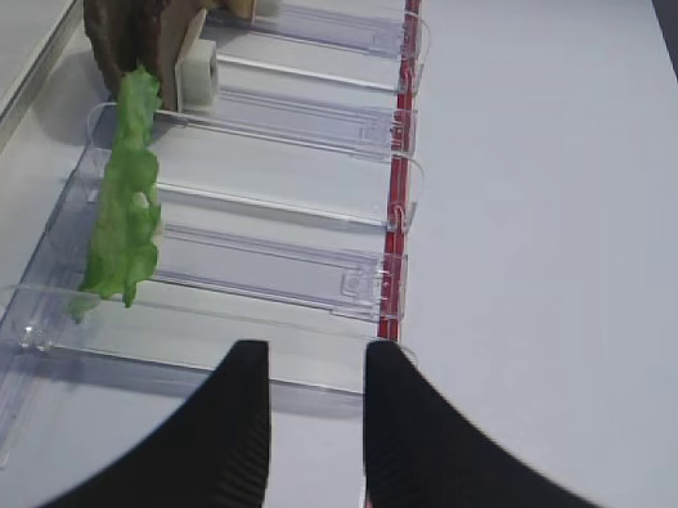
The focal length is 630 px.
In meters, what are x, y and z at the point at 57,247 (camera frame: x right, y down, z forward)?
(-0.142, -0.003, 0.314)

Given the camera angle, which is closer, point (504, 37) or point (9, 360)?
point (9, 360)

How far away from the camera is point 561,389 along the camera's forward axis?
0.310 m

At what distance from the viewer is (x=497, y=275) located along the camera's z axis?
34.3 cm

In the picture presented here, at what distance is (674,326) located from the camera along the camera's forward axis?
34.0 cm

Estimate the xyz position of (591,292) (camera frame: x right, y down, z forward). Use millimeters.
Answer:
(136, 21, 346)

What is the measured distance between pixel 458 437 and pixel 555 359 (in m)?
0.255

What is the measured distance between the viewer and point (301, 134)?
0.385 meters

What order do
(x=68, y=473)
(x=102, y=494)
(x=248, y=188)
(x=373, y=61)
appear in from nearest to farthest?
(x=102, y=494) < (x=68, y=473) < (x=248, y=188) < (x=373, y=61)

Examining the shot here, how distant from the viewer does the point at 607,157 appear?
41.0 centimetres

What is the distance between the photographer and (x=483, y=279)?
340mm

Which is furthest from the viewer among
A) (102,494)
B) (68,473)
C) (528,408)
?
(528,408)

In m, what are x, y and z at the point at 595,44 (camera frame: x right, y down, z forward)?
(0.192, -0.158, 0.479)

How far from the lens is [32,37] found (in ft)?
1.262

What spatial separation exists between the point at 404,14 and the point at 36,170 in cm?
28.1

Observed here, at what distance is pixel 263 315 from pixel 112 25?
0.165 m

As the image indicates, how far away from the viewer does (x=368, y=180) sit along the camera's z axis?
0.368 metres

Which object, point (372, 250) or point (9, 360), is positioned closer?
point (9, 360)

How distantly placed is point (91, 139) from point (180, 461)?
0.316 m

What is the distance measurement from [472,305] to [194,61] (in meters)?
0.203

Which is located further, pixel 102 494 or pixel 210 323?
pixel 210 323

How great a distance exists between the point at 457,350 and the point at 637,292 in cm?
11.3

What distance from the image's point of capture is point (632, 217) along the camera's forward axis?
1.255 feet
